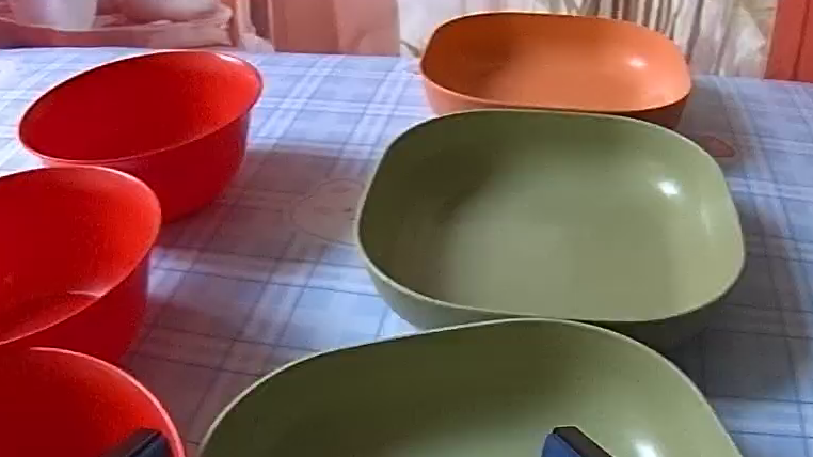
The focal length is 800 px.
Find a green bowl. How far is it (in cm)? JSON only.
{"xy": [489, 213], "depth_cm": 35.3}
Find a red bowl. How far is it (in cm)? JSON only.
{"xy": [163, 116], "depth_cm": 41.0}
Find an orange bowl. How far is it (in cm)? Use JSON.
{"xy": [483, 58], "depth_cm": 47.9}
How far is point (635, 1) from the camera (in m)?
0.544
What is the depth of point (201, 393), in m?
0.279
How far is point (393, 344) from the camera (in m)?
0.246
